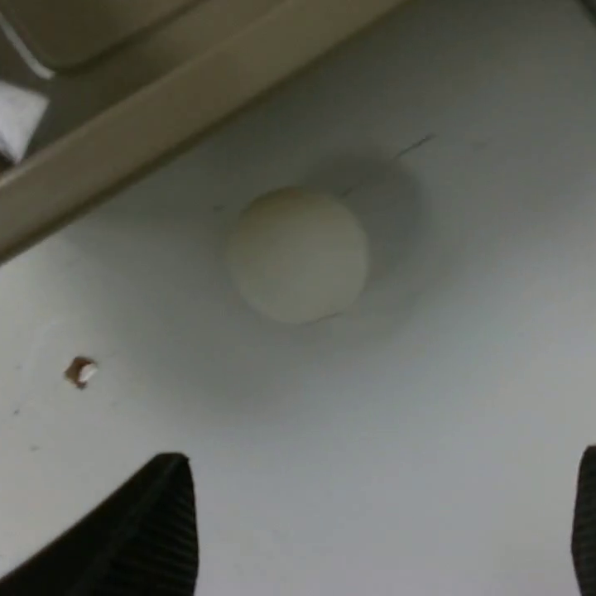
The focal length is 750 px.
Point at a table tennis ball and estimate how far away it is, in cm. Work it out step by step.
Position in the image: (296, 251)
Endpoints: (227, 255), (368, 255)
Apparent size = 368 - 227 = 141 px
True size ≈ 4.4 cm
Distance from the camera = focal length × true size / apparent size = 750 × 4.4 / 141 = 23.4 cm
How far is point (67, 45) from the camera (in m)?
0.232
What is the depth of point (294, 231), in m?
0.233
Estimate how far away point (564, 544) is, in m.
0.231
